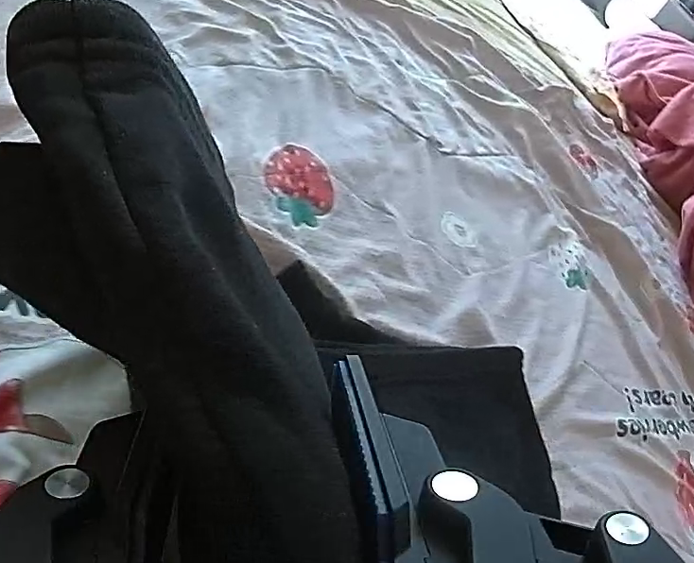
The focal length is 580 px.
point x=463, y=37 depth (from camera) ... 28in
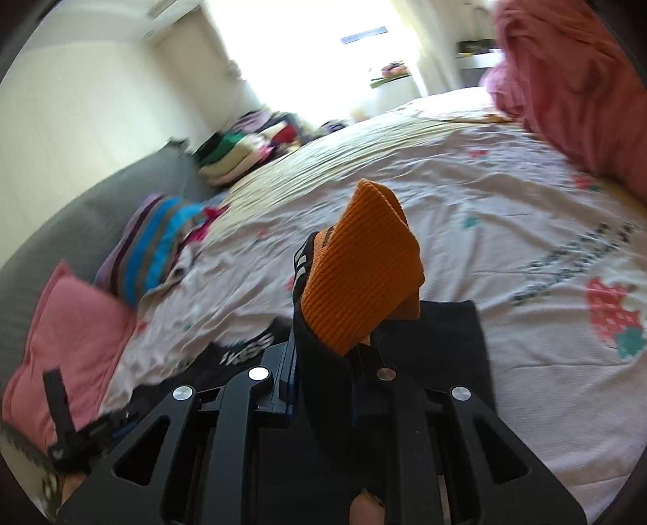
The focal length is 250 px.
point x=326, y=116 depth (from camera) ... 92in
